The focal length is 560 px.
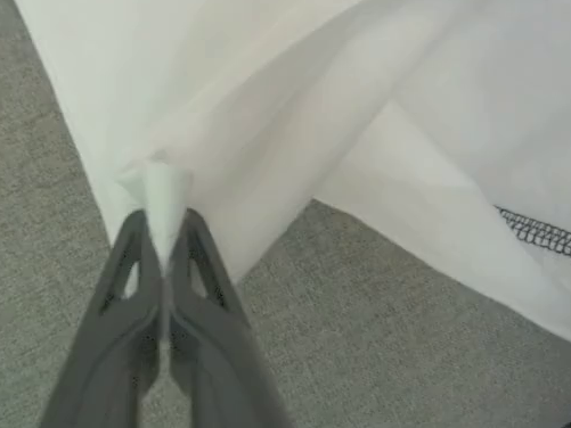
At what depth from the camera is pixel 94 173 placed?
0.15m

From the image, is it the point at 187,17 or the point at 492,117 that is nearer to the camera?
the point at 187,17

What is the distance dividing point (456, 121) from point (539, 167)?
0.106 feet

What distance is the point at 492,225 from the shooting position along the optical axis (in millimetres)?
177

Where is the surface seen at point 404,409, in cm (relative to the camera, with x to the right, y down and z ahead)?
(3.5, 5.9, 18.8)

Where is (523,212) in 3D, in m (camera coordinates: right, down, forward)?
(0.073, -0.001, 0.191)

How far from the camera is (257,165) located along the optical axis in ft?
0.51

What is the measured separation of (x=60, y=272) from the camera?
15.2cm

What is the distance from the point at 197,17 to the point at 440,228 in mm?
94

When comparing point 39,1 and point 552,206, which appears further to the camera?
point 552,206

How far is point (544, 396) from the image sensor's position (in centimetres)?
20.3

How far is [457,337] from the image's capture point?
7.64 inches

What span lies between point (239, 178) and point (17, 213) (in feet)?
0.21

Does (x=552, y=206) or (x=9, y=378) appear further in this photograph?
(x=552, y=206)

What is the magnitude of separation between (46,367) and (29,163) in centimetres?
5.8

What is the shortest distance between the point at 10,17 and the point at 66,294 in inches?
3.58

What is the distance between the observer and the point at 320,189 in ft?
0.59

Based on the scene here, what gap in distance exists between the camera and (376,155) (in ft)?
0.58

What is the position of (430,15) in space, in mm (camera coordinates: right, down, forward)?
(43, -60, 172)

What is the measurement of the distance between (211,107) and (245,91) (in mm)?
11

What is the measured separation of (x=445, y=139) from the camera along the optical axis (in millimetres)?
182
